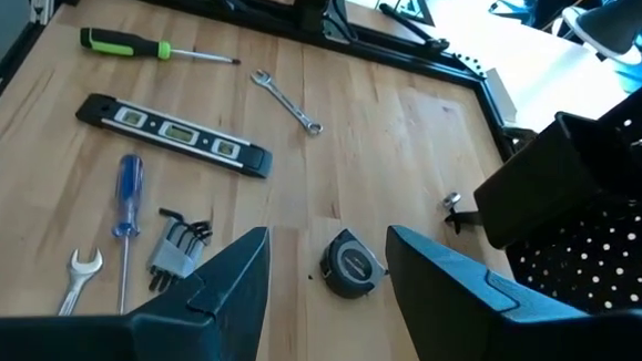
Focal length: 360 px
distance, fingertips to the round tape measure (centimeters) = 28
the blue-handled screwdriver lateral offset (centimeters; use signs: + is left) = 18
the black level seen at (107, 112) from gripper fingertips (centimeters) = 39
